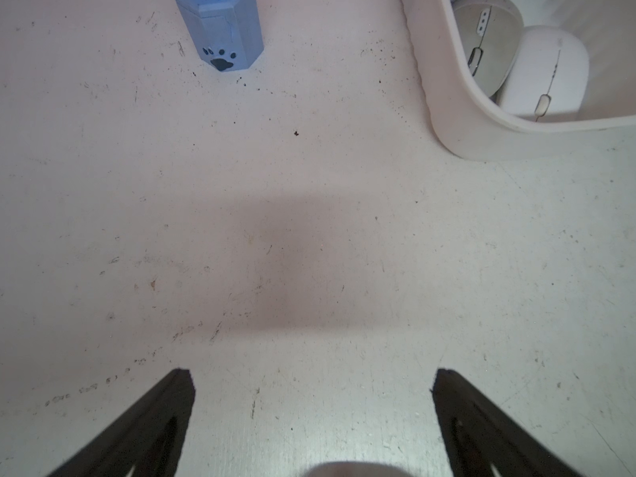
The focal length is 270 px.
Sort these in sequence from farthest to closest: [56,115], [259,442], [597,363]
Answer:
1. [56,115]
2. [597,363]
3. [259,442]

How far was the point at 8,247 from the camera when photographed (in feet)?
0.644

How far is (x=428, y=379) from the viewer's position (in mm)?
191

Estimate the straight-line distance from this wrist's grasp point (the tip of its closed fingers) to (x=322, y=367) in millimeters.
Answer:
101

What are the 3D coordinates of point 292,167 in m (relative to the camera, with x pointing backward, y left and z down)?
(-0.220, 0.021, -0.055)

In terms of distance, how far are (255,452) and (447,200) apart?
22.3cm

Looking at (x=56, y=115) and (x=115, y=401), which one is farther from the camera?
(x=56, y=115)

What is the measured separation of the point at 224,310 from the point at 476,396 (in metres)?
0.162

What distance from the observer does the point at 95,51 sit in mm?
235

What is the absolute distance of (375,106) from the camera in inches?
9.29

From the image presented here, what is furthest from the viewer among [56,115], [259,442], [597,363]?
[56,115]

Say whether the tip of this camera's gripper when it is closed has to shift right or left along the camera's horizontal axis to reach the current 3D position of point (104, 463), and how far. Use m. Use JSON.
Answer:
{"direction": "left", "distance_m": 0.046}

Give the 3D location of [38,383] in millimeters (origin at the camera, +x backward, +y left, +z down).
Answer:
(-179, 192, 93)

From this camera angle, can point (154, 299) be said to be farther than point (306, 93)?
No

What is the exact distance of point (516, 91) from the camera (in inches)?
8.50

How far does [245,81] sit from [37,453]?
0.969ft

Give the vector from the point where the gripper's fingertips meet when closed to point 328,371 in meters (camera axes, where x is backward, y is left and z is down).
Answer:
(-0.094, -0.009, 0.038)

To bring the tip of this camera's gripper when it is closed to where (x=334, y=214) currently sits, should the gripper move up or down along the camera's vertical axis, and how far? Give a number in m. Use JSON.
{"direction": "up", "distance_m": 0.067}

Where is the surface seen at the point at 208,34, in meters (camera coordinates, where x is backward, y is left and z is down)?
(-0.203, 0.085, -0.148)

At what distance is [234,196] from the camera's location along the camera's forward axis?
0.698ft

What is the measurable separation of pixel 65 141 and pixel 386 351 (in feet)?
0.990

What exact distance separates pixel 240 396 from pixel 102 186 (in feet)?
0.613

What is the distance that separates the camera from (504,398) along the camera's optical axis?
191 millimetres

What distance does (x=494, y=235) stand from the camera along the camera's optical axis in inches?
8.50

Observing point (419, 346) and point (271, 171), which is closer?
point (419, 346)

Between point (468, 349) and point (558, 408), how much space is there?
2.72 inches

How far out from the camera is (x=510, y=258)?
0.697 feet
